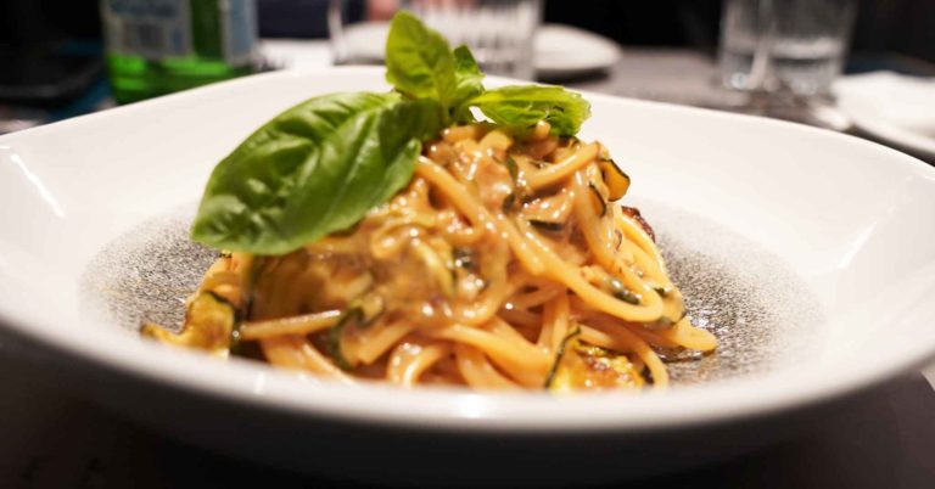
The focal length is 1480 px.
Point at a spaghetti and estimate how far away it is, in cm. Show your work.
Location: (466, 277)
Opposite edges: (145, 326), (661, 258)
Size in the image = √((661 - 145)² + (326 - 258)²) = 520 px
True size ≈ 12.0 cm
Depth = focal length × true size / size in the image = 1480 × 12.0 / 520 = 34.2 cm
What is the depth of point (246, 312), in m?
0.341
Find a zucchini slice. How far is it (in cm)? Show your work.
Location: (203, 326)
Opposite edges: (143, 333), (239, 320)
Size in the image = √((239 - 143)² + (333 - 320)²) = 97 px
True size ≈ 2.2 cm
Depth = focal length × true size / size in the image = 1480 × 2.2 / 97 = 33.6 cm
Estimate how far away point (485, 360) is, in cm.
33.8
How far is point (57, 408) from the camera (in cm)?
33.2
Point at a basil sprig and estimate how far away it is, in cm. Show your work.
Location: (359, 146)
Opposite edges: (191, 230), (560, 88)
Size in the image = √((560 - 191)² + (230 - 88)²) = 395 px
True size ≈ 8.9 cm
Depth = focal length × true size / size in the image = 1480 × 8.9 / 395 = 33.3 cm
